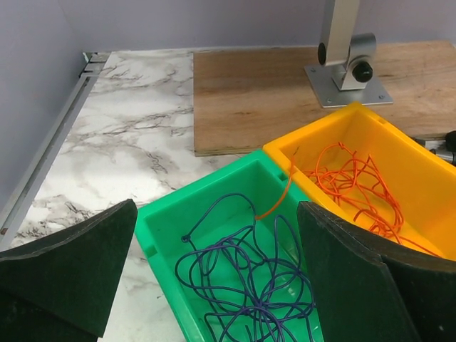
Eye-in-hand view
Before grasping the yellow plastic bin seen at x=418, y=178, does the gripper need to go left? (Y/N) N.
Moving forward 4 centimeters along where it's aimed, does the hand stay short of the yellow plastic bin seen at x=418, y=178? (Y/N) Y.
